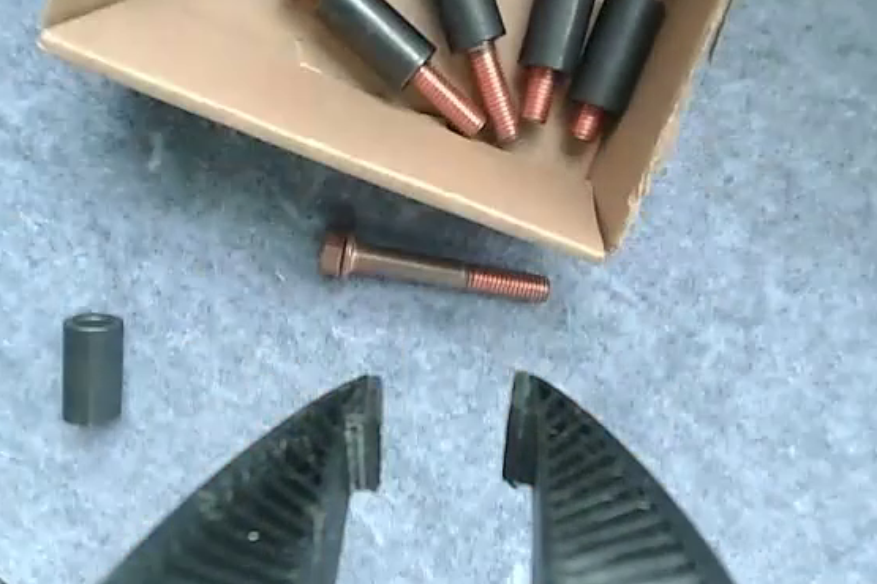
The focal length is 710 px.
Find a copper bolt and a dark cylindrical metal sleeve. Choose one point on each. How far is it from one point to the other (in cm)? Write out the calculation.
Copper bolt: at (343, 258), depth: about 21.9 cm
Dark cylindrical metal sleeve: at (354, 10), depth: about 20.3 cm
Gap across the image: about 7.1 cm
Depth gap = 21.9 - 20.3 = 1.6 cm
Total distance = sqrt(gap across the image^2 + depth gap^2) = sqrt(7.1^2 + 1.6^2) = 7.3 cm
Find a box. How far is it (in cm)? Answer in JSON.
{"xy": [168, 2], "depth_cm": 21.6}
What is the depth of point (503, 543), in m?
0.256
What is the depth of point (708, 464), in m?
0.250
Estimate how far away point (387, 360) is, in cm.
24.2
